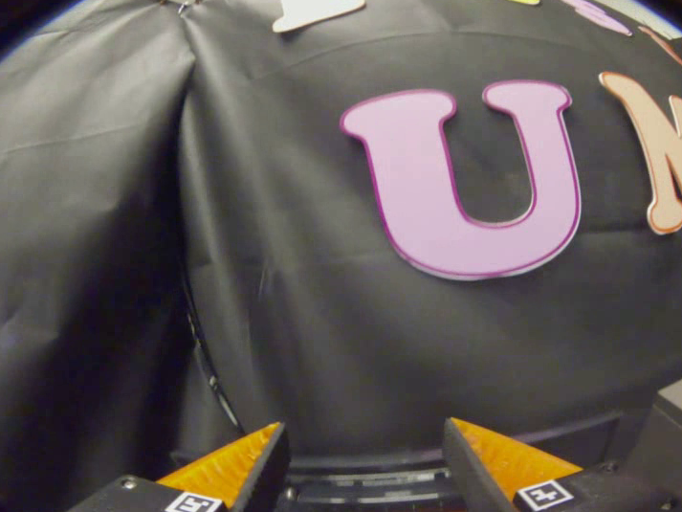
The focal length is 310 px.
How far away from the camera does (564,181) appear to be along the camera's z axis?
0.317 metres

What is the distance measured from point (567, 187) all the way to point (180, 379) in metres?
0.569

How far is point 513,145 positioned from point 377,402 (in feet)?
1.449

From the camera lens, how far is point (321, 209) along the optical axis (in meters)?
0.412

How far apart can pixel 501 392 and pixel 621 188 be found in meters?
0.375

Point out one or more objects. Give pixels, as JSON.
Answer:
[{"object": "washing machine", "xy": [667, 449]}]

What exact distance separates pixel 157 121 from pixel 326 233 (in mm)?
321

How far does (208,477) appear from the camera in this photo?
0.253ft

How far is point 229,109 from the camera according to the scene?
420 millimetres

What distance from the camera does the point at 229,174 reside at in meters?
0.420

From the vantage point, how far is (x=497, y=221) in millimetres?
352

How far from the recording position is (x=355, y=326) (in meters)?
0.403

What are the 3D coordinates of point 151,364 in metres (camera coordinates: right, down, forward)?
(-0.228, 0.135, 0.301)

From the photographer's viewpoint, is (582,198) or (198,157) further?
(198,157)

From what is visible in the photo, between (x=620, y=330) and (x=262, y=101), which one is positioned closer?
(x=620, y=330)

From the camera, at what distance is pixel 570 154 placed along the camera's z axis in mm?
309

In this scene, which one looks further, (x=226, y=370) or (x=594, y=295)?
(x=226, y=370)

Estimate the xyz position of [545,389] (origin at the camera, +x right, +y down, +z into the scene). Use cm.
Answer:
(28.5, 20.5, 33.0)
